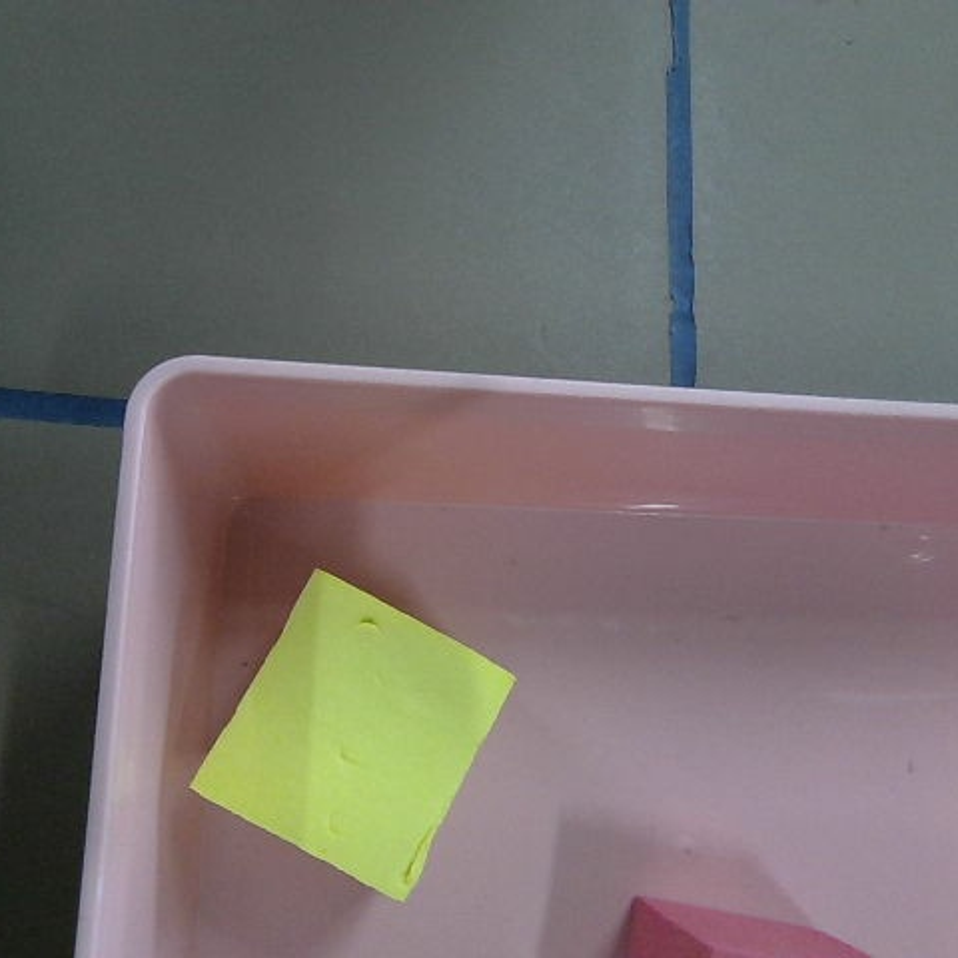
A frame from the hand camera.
gripper aperture needed for the yellow-green block at (360, 727)? about 5.8cm
Please determine how far apart the red block at (669, 929) and the yellow-green block at (360, 727) are. about 11.5cm
What is the distance between the camera and the yellow-green block at (360, 727)? about 23.7cm
